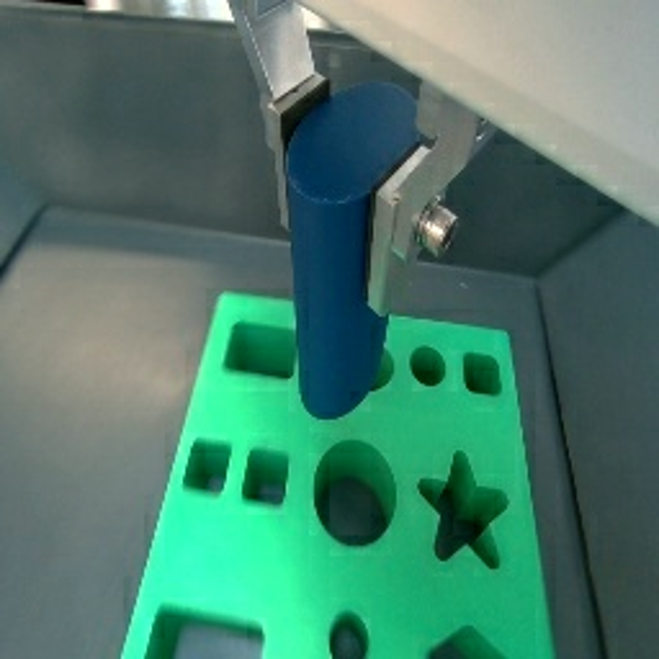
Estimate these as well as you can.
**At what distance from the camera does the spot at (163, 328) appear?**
37.4 cm

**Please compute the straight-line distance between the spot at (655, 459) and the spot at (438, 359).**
14.5 cm

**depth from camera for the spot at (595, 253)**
34.7 cm

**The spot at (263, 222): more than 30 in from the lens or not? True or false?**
false

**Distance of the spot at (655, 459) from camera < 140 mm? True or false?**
false

